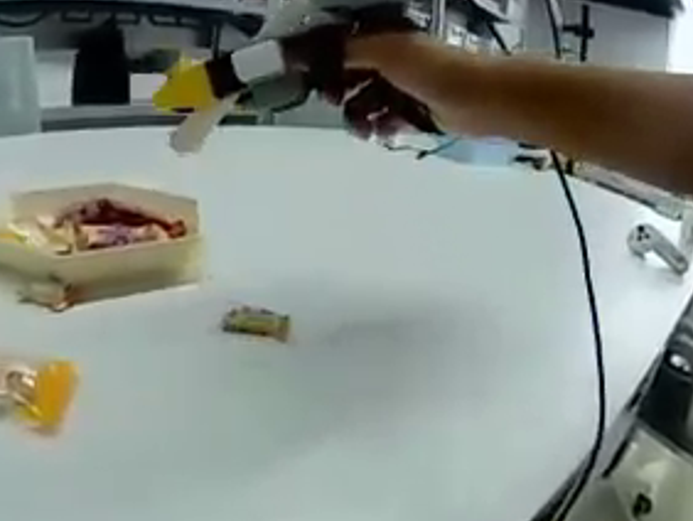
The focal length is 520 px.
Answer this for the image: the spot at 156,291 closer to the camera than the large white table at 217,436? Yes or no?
No.
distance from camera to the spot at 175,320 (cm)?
32.2 centimetres.
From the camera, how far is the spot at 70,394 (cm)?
22.3 centimetres.
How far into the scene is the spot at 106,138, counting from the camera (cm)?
100.1 centimetres.
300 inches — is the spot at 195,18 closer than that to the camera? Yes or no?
Yes.
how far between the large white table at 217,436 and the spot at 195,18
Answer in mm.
3012 millimetres.
